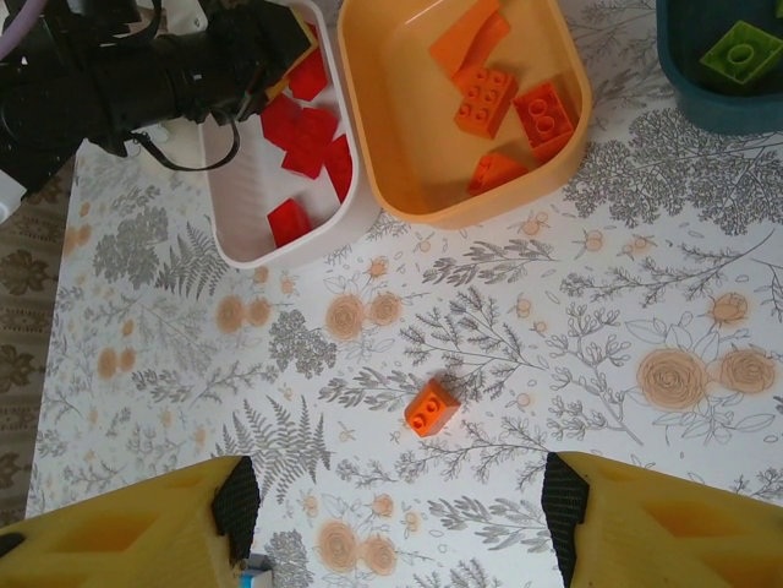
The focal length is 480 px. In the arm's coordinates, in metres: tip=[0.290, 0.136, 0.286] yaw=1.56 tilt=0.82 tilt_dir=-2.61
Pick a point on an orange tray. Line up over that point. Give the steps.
Orange tray: pixel (355, 123)
Where the gripper would land: (590, 424)
Offset right in the image ≈ -0.146 m
Offset up in the image ≈ 0.241 m
Image right, in the arm's axes = (cos(yaw), sin(yaw)) = (cos(1.56), sin(1.56)) = (0.011, 1.000)
Image up, in the arm's axes = (-sin(yaw), cos(yaw)) = (-1.000, 0.011)
Move = offset right × image right + offset up × image up = -0.146 × (0.011, 1.000) + 0.241 × (-1.000, 0.011) = (-0.243, -0.143) m
Target = tip + move = (0.290, 0.136) + (-0.243, -0.143) = (0.047, -0.007) m
Length of the move = √((-0.243)² + (-0.143)²) = 0.282 m
Lined up to begin with (within 0.02 m)? 0.282 ≥ 0.02, so no
